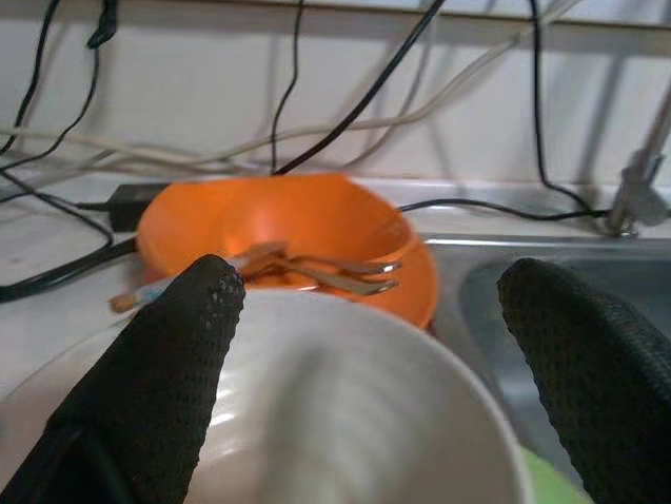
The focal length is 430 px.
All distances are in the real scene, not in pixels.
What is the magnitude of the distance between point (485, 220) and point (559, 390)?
16.03 inches

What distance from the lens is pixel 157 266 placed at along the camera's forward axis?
0.831 feet

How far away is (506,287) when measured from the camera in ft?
0.324

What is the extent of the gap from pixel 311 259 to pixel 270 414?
0.111 meters

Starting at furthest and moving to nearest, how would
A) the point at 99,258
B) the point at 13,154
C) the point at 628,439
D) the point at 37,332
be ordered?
the point at 13,154 → the point at 99,258 → the point at 37,332 → the point at 628,439

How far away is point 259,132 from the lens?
431 mm

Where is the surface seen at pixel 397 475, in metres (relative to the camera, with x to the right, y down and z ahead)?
(0.024, 0.085, 0.160)

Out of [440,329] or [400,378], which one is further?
[440,329]

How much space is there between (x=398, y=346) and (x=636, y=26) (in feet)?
1.383

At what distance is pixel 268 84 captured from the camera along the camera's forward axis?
0.410 metres

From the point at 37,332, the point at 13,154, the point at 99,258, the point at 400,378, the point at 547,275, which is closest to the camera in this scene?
the point at 547,275

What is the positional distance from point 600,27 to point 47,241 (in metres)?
0.552

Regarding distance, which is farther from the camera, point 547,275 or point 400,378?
point 400,378

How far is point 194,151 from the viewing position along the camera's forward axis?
43.7 centimetres

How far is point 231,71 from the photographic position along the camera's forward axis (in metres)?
0.404

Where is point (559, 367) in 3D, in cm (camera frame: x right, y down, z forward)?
(4.1, 2.1, 7.7)

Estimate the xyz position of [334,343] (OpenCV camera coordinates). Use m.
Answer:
(0.000, 0.042, 0.194)

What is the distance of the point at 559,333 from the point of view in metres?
0.077

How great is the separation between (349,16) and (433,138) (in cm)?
14.8

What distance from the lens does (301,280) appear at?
247 millimetres

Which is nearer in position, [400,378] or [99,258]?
[400,378]

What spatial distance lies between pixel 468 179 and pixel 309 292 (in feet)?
1.107

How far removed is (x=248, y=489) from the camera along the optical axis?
0.173m
